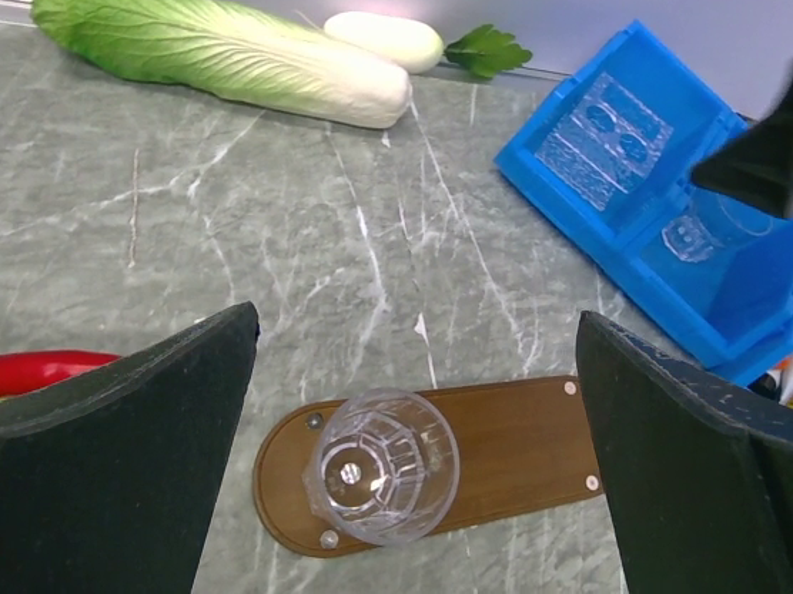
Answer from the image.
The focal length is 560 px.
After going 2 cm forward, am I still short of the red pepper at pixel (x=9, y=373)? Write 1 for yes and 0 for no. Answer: 1
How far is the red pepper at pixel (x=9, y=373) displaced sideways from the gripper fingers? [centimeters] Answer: 19.8 cm to the left
